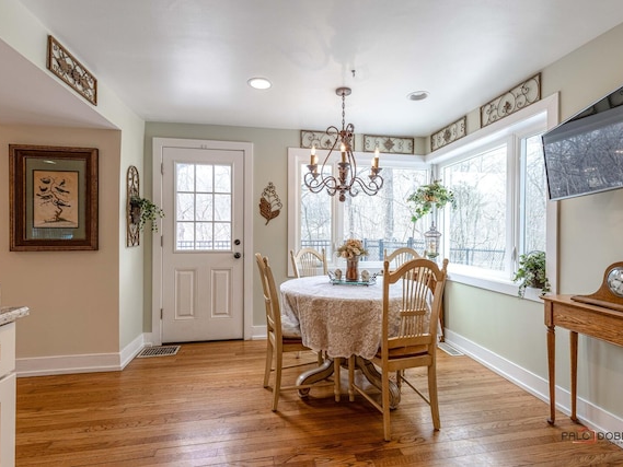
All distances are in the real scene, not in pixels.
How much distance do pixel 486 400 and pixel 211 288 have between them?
9.01 feet

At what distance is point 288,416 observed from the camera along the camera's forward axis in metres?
2.19

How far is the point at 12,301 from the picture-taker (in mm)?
2800

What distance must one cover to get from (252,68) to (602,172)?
2.23 meters

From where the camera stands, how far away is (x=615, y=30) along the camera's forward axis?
1906 millimetres

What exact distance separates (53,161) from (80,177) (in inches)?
9.2

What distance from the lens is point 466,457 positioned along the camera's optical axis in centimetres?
179

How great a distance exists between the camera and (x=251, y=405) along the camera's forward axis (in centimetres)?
233

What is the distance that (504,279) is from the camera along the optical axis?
3.01m

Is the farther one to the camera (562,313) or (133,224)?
(133,224)

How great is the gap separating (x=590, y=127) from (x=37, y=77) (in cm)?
312

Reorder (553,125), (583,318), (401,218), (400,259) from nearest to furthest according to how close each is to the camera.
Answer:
(583,318) < (553,125) < (400,259) < (401,218)

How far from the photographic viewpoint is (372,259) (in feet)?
13.4

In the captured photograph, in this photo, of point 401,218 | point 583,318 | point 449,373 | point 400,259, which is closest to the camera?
point 583,318

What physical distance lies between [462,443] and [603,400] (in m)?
0.91

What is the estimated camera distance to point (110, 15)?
1838mm

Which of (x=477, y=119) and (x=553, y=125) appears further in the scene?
(x=477, y=119)

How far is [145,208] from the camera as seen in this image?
331 centimetres

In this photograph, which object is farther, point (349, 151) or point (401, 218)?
point (401, 218)

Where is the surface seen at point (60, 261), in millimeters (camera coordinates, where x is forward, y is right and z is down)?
(2889, -2120, 241)

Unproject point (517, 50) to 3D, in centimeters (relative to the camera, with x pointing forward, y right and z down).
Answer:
(216, 133, -118)

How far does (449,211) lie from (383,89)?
1815 mm

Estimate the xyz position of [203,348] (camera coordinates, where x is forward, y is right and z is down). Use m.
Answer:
(3.50, -1.12, 1.19)
